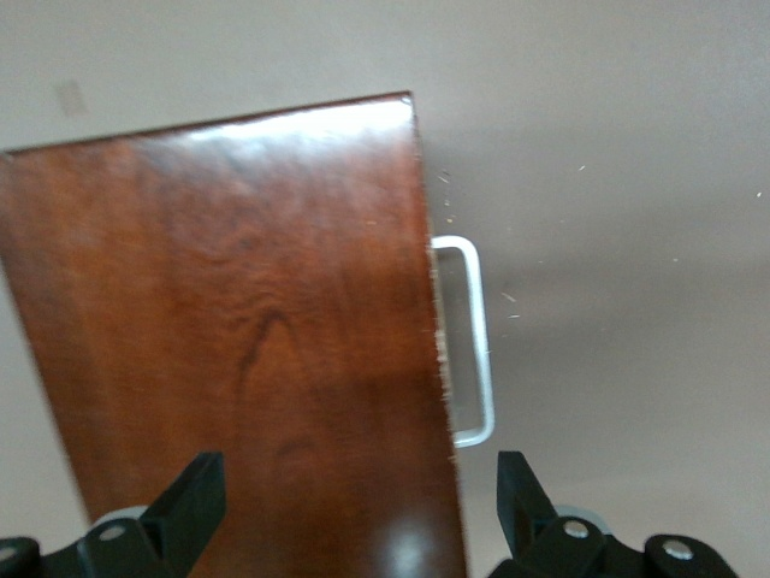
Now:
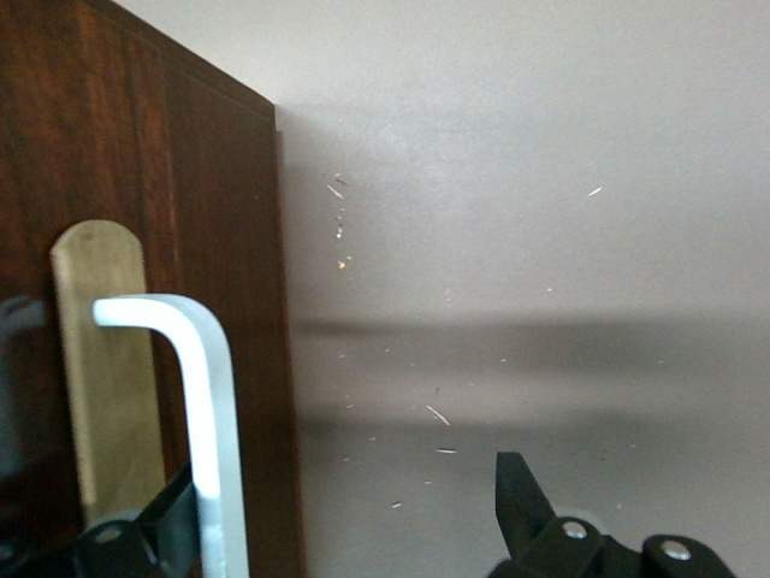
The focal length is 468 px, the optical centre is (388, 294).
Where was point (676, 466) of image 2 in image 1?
[628, 303]
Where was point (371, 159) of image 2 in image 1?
[462, 158]
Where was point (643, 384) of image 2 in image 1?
[610, 263]
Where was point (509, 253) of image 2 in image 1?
[540, 203]
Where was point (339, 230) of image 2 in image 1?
[446, 200]
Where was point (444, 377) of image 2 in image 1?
[509, 275]
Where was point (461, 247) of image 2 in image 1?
[515, 202]
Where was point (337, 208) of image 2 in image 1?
[444, 187]
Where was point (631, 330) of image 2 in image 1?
[602, 236]
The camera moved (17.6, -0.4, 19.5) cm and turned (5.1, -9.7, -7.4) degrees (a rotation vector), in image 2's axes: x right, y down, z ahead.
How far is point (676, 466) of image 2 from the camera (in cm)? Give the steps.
In image 1: (628, 303)
Lens distortion: small
Without the rotation = (628, 303) rotated by (-5.1, 9.7, 7.4) degrees = (735, 388)
Shift in y = 388 - 466 = -78 px
Pixels from centre = 388 - 294 = 94 px
Depth = (focal length * move down - pixels from centre * move ahead) / shift = (468 * (-0.4) - 94 * 19.5) / (-78) = (-187.2 - 1833) / (-78) = -2020.2 / (-78) = 25.9 cm
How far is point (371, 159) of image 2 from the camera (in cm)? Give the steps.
In image 1: (462, 158)
Lens distortion: small
Without the rotation = (462, 158) rotated by (-5.1, 9.7, 7.4) degrees = (559, 213)
Shift in x = 559 - 371 = 188 px
Pixels from centre = 559 - 388 = 171 px
Depth = (focal length * move right - pixels from centre * move ahead) / shift = (468 * 17.6 - 171 * 19.5) / 188 = (8236.8 - 3334.5) / 188 = 4902.3 / 188 = 26.1 cm
